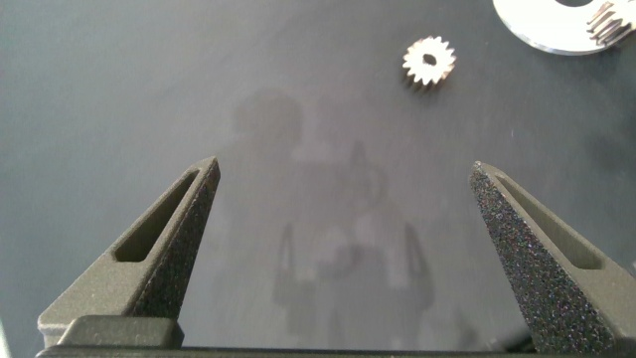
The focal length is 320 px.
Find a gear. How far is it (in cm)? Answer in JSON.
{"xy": [429, 59], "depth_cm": 28.6}
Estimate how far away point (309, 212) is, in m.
0.290
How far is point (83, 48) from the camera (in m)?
0.331
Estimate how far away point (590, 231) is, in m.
0.273
